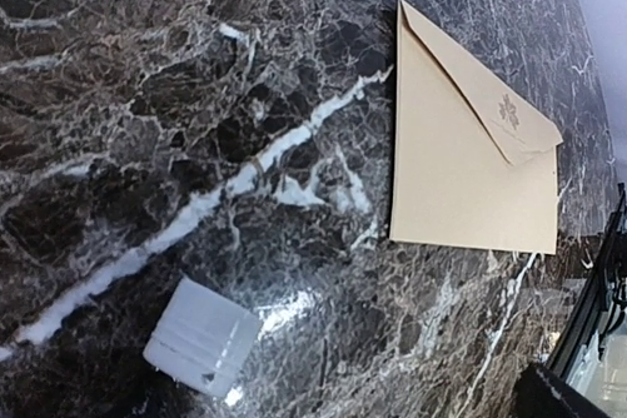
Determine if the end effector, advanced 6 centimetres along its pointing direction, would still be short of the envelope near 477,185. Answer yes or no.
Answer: yes
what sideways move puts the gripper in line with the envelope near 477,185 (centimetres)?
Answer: I'd say 6.8 centimetres to the right.
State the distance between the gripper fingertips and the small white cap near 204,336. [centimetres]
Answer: My estimate: 3.7 centimetres.
